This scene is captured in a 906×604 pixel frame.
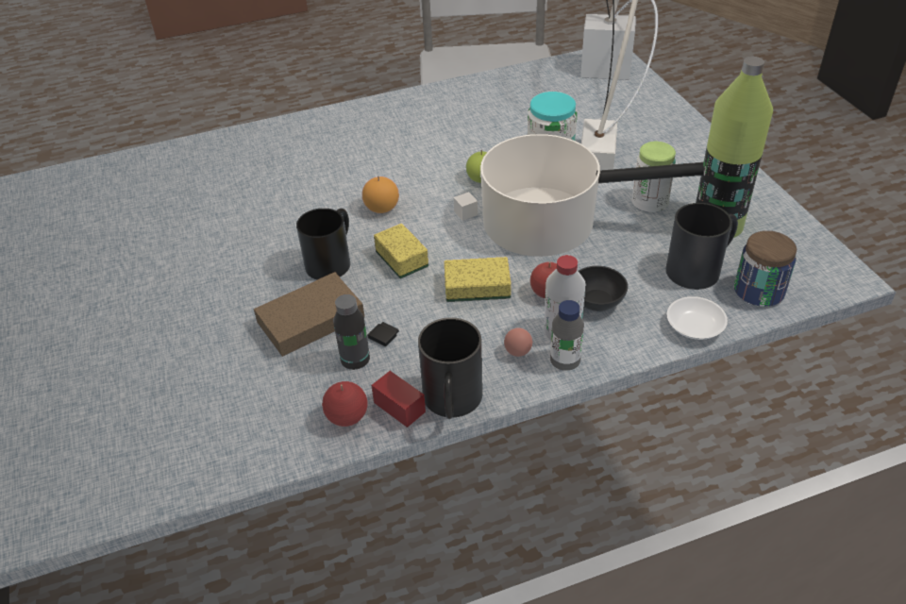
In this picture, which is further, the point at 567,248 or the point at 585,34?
the point at 585,34

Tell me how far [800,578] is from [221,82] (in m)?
3.32

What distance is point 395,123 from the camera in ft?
5.89

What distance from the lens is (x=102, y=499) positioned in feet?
3.79

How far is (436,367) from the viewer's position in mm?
1166

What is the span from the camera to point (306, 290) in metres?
1.39

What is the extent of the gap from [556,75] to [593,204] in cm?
55.5

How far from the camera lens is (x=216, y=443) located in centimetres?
121.6

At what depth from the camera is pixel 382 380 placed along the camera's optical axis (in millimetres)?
1234

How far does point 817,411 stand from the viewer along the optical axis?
7.803ft

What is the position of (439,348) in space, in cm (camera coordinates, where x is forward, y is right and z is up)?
(125.1, -2.0, -6.7)

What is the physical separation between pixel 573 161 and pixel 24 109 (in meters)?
3.00

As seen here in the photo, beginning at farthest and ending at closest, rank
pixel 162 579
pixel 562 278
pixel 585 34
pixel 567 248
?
pixel 162 579 > pixel 585 34 > pixel 567 248 > pixel 562 278

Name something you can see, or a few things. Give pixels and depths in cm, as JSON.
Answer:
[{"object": "plug", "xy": [383, 333], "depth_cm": 134.5}, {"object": "bottle", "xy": [736, 142], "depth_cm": 135.9}]

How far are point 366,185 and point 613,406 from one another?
3.822ft

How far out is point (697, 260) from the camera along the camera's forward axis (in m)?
1.36

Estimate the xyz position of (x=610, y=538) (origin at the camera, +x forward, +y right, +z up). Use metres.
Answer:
(2.120, 0.382, -0.575)

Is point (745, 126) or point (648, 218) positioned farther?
point (648, 218)
